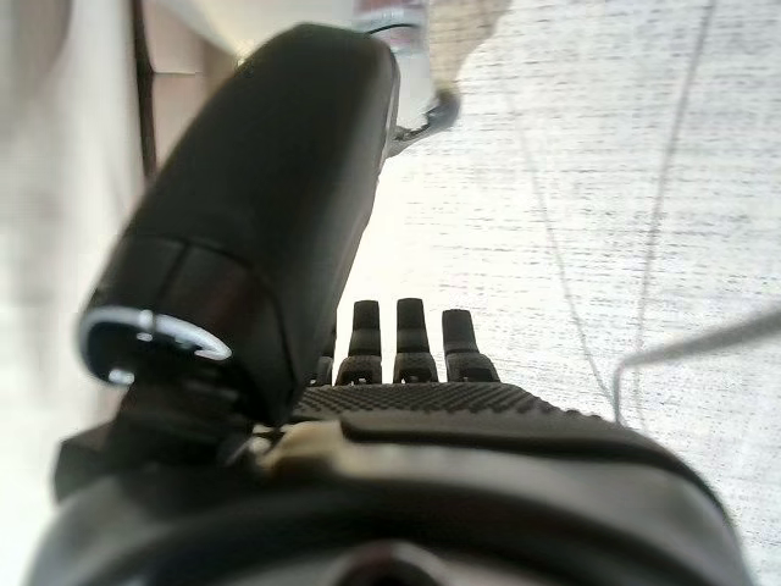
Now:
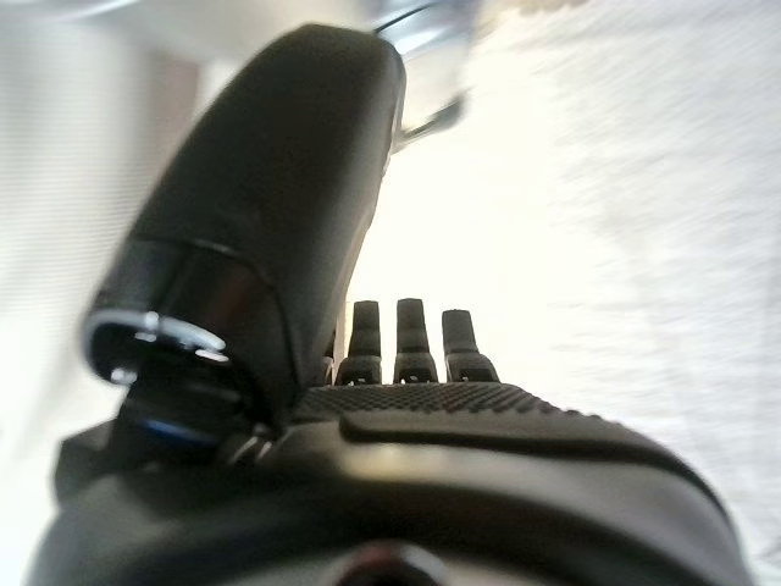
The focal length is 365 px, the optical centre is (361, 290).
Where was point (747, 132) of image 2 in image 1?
[548, 109]
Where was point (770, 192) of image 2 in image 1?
[567, 159]
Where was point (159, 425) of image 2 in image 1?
on the gripper
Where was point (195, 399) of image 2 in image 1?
on the gripper
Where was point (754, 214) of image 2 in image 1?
[556, 177]
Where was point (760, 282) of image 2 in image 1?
[562, 235]
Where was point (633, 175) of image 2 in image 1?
[467, 141]
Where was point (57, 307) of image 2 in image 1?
out of view
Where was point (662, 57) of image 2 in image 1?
[484, 43]
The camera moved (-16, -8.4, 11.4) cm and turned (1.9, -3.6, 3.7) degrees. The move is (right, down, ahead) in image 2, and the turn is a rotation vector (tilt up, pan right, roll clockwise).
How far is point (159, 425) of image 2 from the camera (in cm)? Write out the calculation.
Same point in image 1: it moves with the camera, so can't triangulate
Estimated depth ≈ 5.2 cm
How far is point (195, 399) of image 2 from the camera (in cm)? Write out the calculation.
Same point in image 1: it moves with the camera, so can't triangulate
Estimated depth ≈ 5.4 cm
